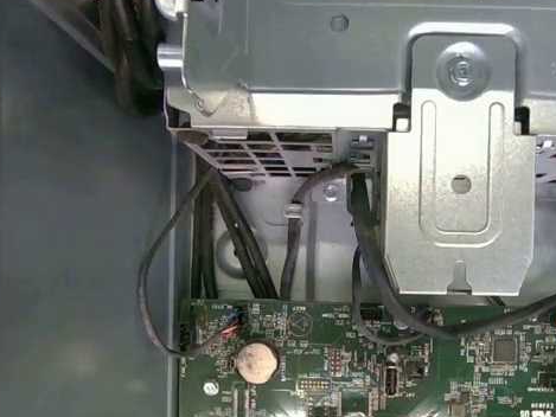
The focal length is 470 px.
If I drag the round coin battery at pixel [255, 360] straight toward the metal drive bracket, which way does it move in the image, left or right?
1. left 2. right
2.
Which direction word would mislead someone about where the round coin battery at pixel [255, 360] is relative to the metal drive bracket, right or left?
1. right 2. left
1.
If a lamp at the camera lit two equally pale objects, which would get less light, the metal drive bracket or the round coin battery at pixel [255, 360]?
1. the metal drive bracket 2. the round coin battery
2.
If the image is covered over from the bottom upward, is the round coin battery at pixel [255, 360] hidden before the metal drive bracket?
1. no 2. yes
2.
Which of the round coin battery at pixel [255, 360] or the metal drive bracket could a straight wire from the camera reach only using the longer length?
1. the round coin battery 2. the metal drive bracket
1.
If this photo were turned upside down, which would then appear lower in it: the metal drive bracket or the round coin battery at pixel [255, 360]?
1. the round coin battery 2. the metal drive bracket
2.
